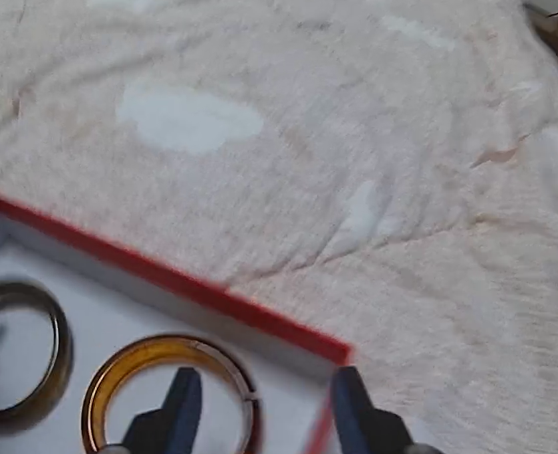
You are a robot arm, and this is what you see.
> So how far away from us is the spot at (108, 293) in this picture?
It's 18.3 centimetres away.
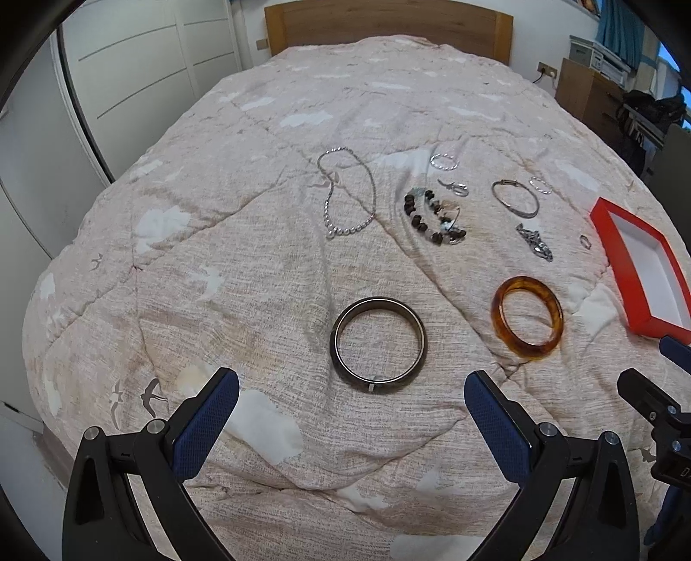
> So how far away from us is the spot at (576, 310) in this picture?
It's 19.1 centimetres away.
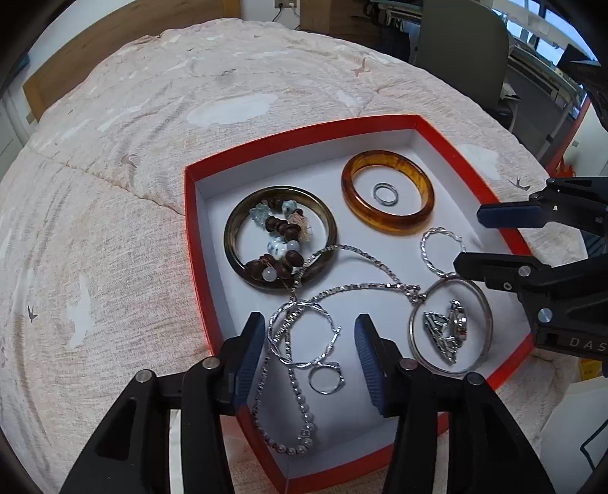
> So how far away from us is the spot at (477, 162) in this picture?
It's 18.6 centimetres away.
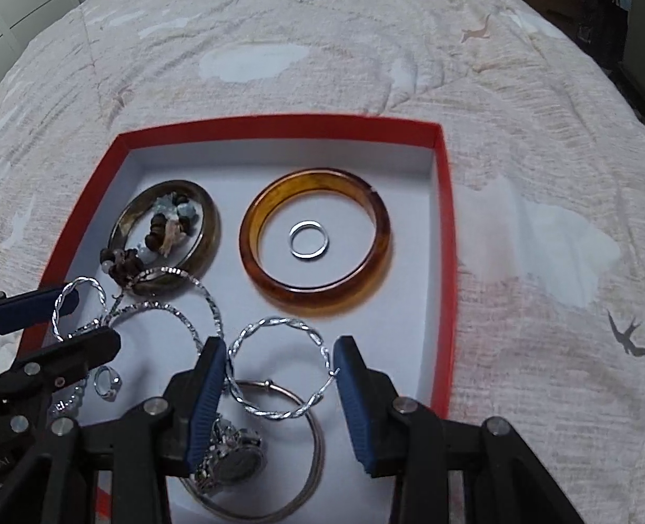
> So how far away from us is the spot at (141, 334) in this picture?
It's 15.1 centimetres away.
